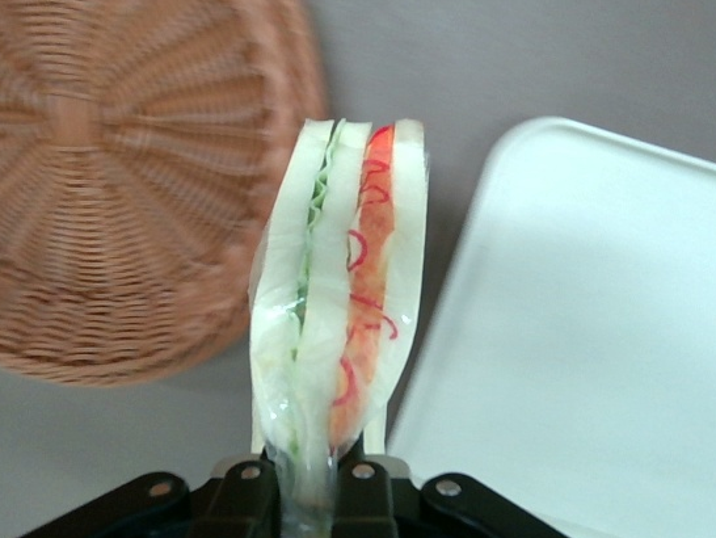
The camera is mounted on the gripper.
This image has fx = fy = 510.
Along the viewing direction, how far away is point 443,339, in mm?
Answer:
Close to 319 millimetres.
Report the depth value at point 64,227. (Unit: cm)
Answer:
Depth: 31.0 centimetres.
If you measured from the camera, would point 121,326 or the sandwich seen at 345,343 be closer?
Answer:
The sandwich seen at 345,343, I think.
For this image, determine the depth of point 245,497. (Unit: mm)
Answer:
It's 107 millimetres away.
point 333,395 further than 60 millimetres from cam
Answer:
Yes.
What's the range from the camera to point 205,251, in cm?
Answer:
It's 30.5 centimetres away.
